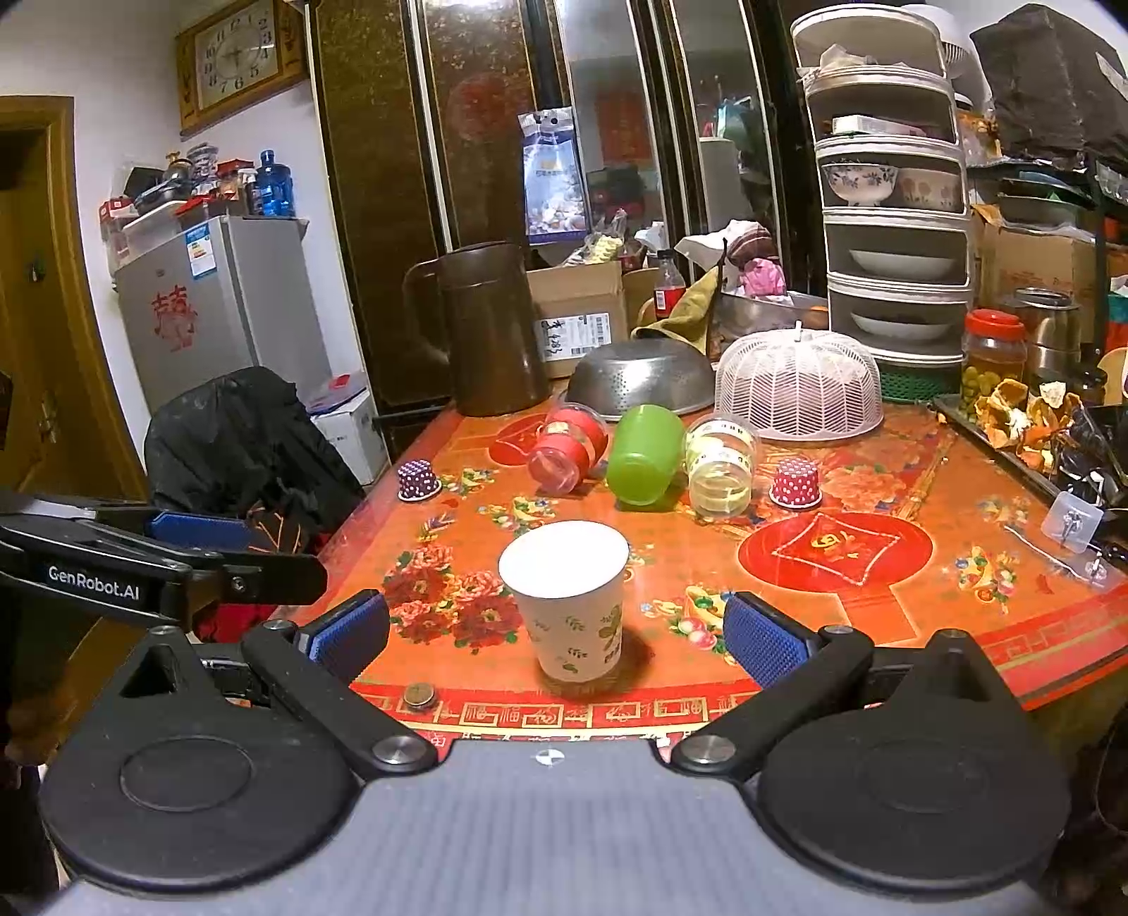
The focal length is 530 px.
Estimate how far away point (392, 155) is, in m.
1.166
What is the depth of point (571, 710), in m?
0.283
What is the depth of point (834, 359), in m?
0.528
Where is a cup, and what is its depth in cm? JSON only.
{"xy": [562, 571], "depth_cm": 27.0}
